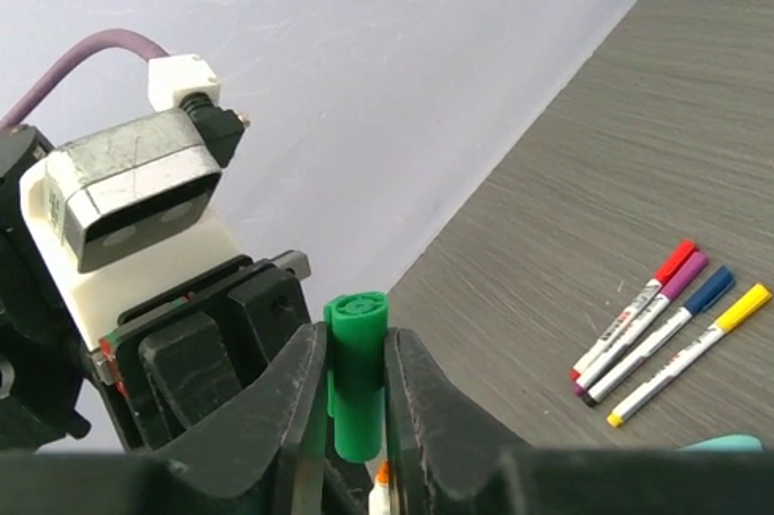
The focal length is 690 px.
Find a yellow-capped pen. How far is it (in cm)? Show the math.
Location: (755, 298)
Opposite edges: (610, 424), (766, 289)
Apparent size = sqrt((766 - 610)**2 + (424 - 289)**2) = 206 px
Real size ~ 13.9 cm
Distance = focal length * real size / apparent size = 690 * 13.9 / 206 = 46.6 cm
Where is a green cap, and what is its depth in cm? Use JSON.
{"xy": [359, 311], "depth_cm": 14.1}
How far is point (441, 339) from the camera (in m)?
0.661
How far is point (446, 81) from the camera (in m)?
0.764
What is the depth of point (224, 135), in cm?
20.4
